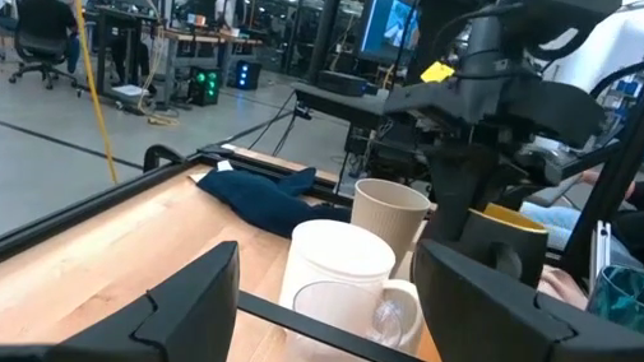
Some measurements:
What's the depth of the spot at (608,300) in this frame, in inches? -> 13.7 inches.
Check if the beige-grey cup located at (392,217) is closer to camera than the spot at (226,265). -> Nope.
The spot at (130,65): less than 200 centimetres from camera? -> Nope.
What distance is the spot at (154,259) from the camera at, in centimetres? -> 50.0 centimetres.
